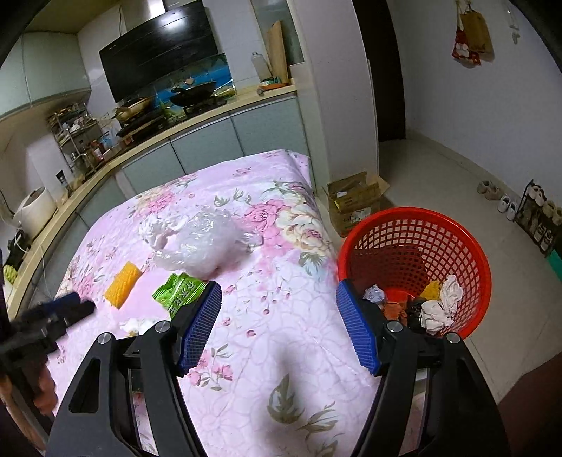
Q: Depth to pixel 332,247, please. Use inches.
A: 10.7 inches
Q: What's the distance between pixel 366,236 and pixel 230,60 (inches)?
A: 64.4 inches
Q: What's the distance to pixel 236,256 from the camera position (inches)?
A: 10.6 inches
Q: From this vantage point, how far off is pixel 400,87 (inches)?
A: 62.3 inches
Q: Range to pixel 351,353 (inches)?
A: 6.0 inches
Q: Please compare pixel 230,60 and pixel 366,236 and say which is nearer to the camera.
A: pixel 366,236
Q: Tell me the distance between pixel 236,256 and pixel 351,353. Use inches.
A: 7.0 inches
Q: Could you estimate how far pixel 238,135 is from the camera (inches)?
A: 43.3 inches
